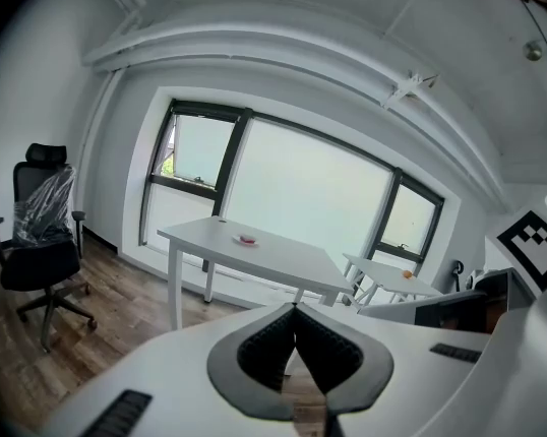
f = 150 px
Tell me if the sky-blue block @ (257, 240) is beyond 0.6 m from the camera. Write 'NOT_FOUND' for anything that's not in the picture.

NOT_FOUND

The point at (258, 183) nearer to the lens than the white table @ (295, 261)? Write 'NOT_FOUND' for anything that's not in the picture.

no

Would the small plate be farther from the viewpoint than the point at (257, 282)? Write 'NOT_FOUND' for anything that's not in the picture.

no

